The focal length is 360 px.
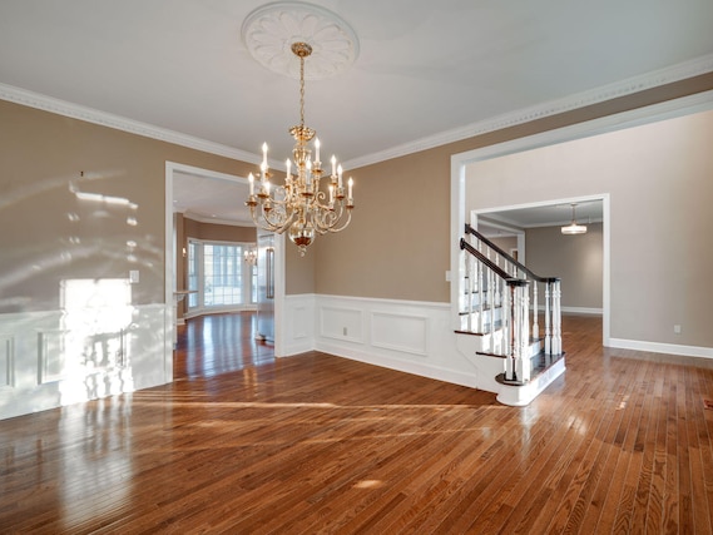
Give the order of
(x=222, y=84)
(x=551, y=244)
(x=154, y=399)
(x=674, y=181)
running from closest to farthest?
1. (x=222, y=84)
2. (x=154, y=399)
3. (x=674, y=181)
4. (x=551, y=244)

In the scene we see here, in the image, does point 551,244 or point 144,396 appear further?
point 551,244

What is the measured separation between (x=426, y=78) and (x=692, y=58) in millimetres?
1993

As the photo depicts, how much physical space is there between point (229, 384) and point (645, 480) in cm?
377

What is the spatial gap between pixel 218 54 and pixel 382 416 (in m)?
3.18

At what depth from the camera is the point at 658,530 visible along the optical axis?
169 cm

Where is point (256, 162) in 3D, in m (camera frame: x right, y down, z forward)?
(-1.38, -1.46, 5.05)

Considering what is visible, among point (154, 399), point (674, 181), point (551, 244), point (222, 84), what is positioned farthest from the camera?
point (551, 244)

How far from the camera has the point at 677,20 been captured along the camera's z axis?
7.25ft

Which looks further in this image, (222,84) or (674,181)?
(674,181)

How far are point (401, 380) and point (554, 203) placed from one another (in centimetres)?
470

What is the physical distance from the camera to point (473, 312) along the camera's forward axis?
4.24 m

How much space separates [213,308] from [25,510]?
944 centimetres

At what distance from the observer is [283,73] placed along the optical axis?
284 centimetres

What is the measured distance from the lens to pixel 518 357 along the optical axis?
3.48 metres

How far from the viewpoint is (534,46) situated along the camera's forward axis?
2.52 metres

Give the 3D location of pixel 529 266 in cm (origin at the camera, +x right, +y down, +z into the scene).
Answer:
(560, -4, 1130)

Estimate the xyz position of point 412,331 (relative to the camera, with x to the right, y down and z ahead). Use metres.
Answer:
(0.73, 0.81, 4.53)

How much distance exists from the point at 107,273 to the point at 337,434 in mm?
2920

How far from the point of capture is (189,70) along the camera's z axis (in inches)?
115

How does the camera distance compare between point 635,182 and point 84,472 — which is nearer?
point 84,472

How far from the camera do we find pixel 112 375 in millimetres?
3856

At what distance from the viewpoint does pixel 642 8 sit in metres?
2.11
